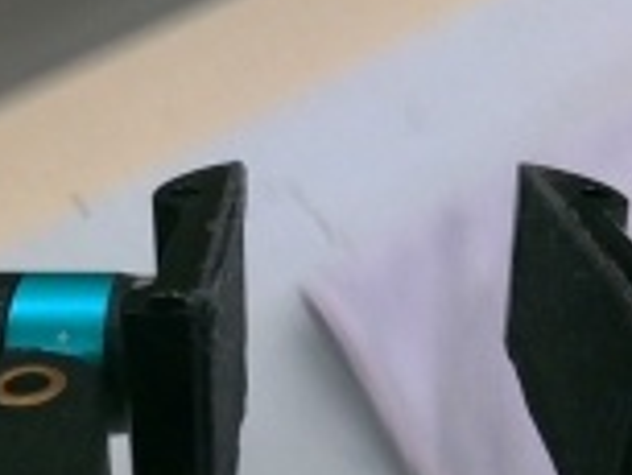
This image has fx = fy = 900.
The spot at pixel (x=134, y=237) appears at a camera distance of 27.1 centimeters.
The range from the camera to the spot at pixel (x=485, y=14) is 31.8 centimeters.
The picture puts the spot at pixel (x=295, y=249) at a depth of 26.5 centimeters.
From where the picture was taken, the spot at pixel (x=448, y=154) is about 28.2 centimeters away.
